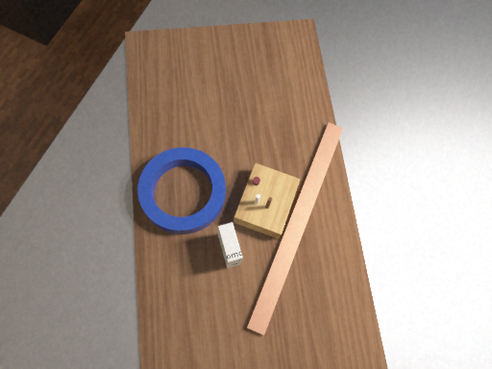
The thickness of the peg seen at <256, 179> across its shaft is 9 mm.
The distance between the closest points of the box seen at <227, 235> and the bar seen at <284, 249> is 36 mm.
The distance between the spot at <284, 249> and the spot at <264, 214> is 52 mm.
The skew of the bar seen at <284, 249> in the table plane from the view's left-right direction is 67°.
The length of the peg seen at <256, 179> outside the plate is 10 mm.
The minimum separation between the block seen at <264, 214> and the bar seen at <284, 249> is 4 mm.
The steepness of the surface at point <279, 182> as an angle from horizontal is 0°.
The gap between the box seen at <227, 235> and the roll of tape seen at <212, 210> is 18 mm.
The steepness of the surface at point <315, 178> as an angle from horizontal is 0°.
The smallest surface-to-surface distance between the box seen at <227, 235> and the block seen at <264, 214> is 13 mm.
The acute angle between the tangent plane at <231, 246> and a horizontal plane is 0°.
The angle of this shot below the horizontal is 72°.
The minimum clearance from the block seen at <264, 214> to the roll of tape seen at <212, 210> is 20 mm.
